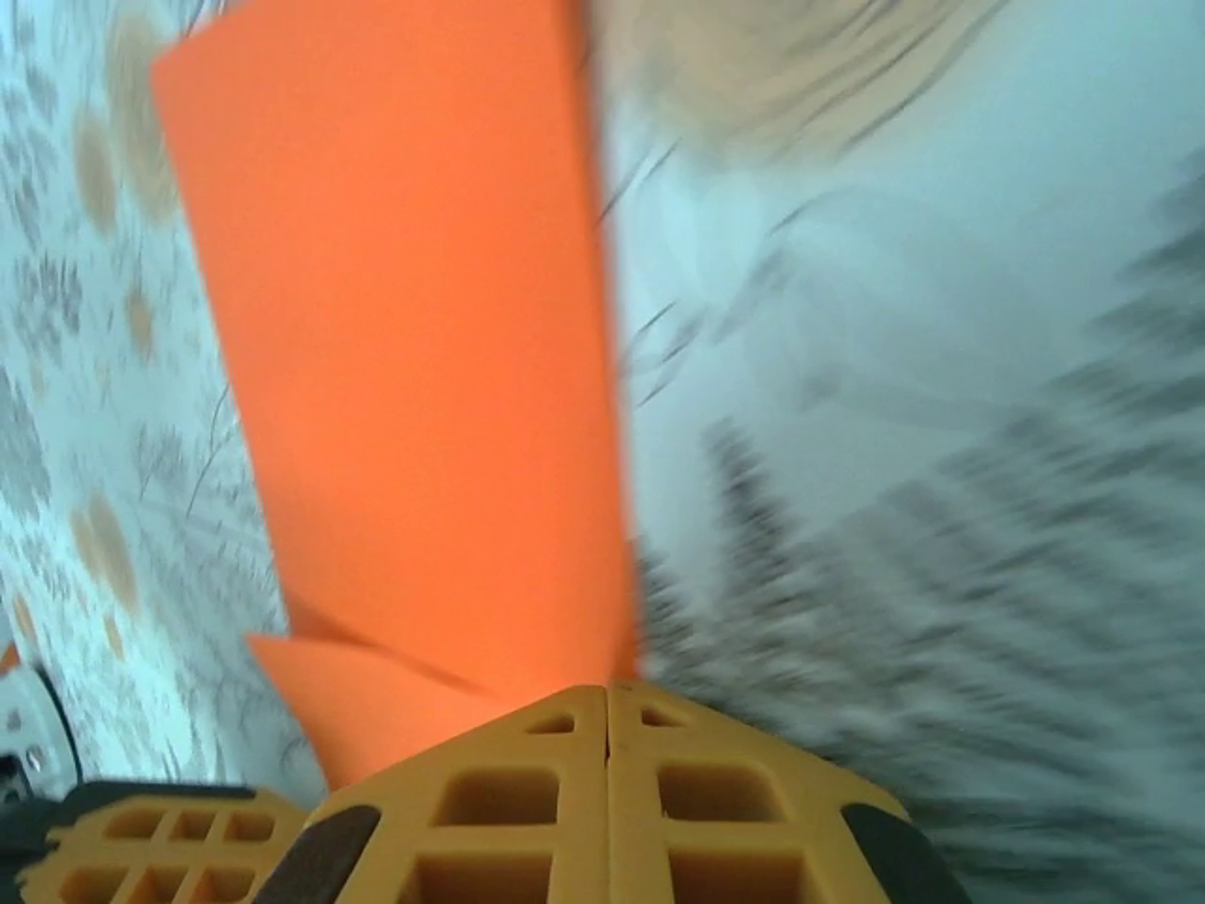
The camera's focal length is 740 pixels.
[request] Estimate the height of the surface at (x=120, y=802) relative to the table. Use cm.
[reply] About 3.5 cm.
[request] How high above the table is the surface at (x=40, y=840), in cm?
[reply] About 4.9 cm.
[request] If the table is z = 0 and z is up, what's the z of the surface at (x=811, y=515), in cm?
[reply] About 0.0 cm.
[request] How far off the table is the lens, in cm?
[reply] About 6.1 cm.
